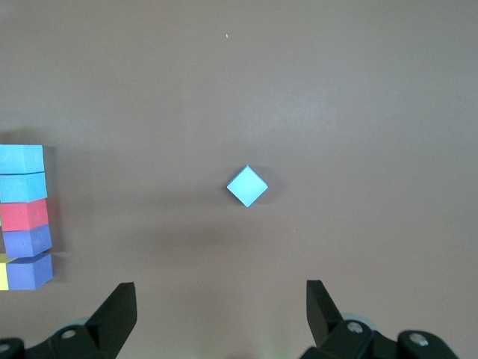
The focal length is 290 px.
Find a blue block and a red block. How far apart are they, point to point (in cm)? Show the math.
Blue block: at (246, 186), depth: about 59.2 cm
Red block: at (28, 216), depth: about 61.8 cm
Difference across the image: about 47.4 cm
Depth difference = 61.8 - 59.2 = 2.6 cm
Straight-line distance = sqrt(difference across the image^2 + depth difference^2) = sqrt(47.4^2 + 2.6^2) = 47.5 cm
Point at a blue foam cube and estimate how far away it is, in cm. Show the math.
Position in the image: (27, 273)
Edges: (28, 258), (32, 290)
Size in pixels = sqrt((32 - 28)^2 + (290 - 258)^2) = 32 px
True size: about 7.0 cm
Distance from the camera = focal length * true size / size in pixels = 290 * 7.0 / 32 = 63.4 cm
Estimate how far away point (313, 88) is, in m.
0.616
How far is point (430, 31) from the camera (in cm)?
59.2
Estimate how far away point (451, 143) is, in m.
0.620
